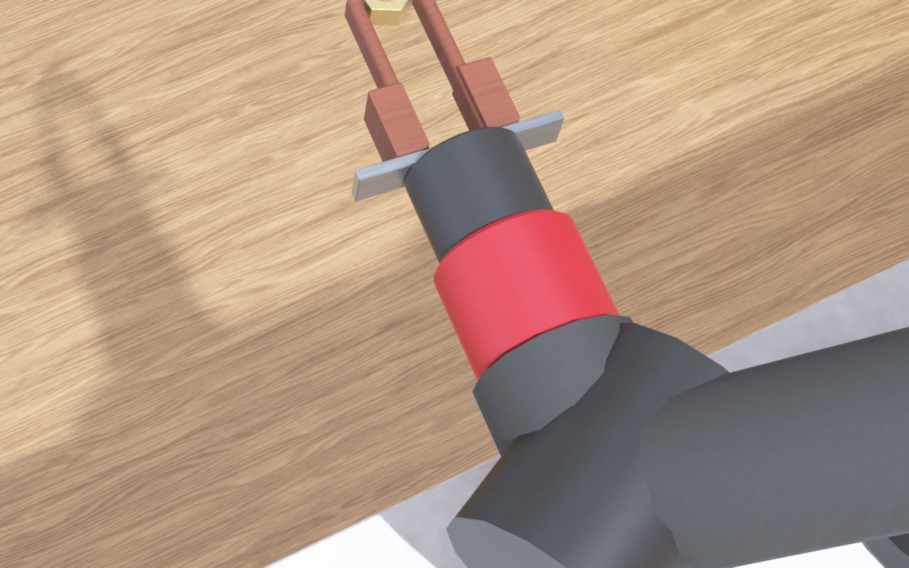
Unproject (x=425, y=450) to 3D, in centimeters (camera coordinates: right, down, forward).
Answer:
(-3.0, 17.1, 188.9)

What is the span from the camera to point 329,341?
1949mm

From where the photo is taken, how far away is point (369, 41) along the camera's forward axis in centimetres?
89.4

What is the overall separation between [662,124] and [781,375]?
134.4 cm

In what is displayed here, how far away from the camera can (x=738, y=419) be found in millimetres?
748

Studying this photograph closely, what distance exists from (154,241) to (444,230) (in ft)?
3.950

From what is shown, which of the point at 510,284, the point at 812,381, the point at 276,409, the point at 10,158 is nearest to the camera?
the point at 812,381

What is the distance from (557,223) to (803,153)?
127.1 centimetres

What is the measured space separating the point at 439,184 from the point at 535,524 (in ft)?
0.583

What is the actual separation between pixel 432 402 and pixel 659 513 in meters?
1.158

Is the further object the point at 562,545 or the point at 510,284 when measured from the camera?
the point at 510,284

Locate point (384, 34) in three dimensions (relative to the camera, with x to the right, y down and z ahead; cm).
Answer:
(-8.1, -29.0, 213.4)

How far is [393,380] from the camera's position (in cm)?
192.7

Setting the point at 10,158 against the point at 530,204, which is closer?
the point at 530,204

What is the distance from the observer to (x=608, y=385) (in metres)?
0.790

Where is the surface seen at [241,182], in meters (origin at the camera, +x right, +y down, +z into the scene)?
(-0.237, -0.112, 2.041)

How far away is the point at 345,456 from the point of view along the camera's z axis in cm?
188.7

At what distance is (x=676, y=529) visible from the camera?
762 millimetres

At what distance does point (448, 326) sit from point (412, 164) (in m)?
1.096

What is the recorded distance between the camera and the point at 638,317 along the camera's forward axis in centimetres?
195.9

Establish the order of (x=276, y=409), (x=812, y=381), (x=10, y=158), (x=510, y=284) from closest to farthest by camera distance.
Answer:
(x=812, y=381)
(x=510, y=284)
(x=276, y=409)
(x=10, y=158)

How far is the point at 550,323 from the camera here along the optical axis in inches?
31.84

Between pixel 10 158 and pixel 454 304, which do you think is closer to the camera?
pixel 454 304
